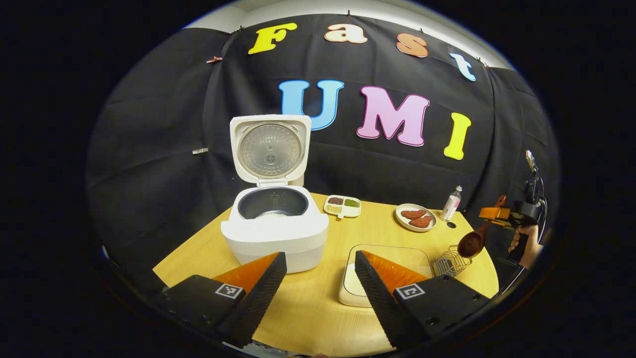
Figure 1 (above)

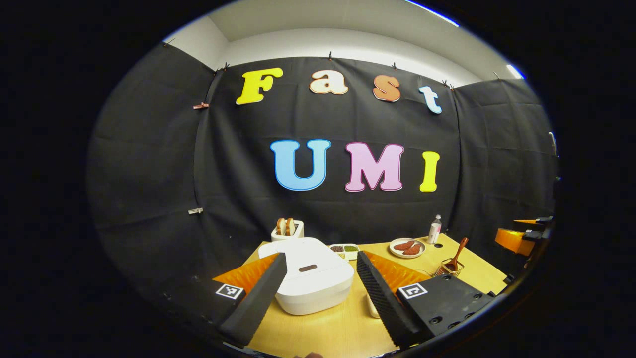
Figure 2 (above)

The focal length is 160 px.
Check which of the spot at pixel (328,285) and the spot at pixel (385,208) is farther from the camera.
The spot at pixel (385,208).
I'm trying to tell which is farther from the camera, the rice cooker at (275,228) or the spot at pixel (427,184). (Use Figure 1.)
The spot at pixel (427,184).
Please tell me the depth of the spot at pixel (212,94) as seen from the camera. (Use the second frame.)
777 millimeters.
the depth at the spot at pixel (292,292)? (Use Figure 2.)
270 millimeters.
